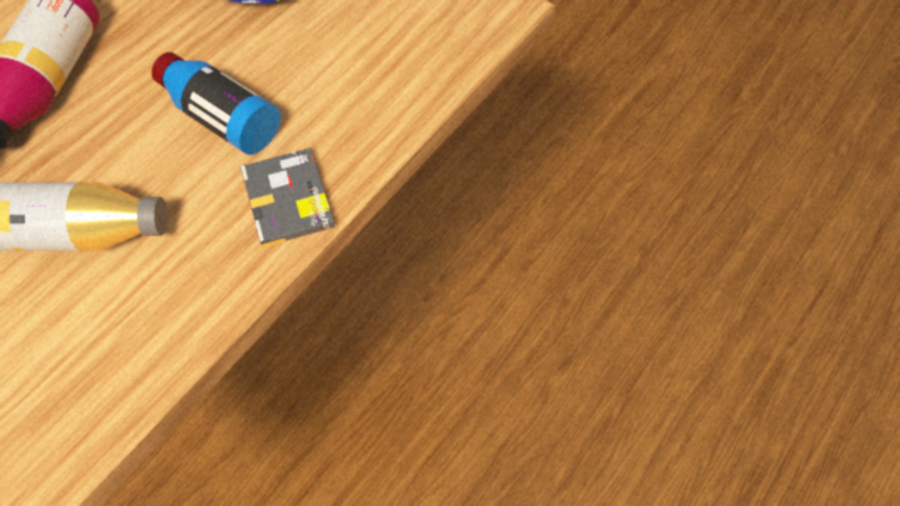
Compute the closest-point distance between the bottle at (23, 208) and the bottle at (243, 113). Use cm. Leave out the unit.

7.2

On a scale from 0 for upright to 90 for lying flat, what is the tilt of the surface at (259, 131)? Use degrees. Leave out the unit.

0

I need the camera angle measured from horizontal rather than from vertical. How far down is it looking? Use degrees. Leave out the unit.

61

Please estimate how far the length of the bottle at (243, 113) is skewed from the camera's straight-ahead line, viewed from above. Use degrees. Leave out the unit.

53

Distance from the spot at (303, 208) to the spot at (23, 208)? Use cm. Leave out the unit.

20.3

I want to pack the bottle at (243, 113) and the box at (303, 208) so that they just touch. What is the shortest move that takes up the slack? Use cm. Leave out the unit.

0.8

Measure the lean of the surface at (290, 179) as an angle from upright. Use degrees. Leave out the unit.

90

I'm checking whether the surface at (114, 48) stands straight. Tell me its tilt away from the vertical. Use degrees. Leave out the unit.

90

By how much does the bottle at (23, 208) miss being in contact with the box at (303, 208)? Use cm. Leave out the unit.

6.2

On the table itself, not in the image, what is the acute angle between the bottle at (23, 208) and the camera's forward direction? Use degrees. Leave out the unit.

90

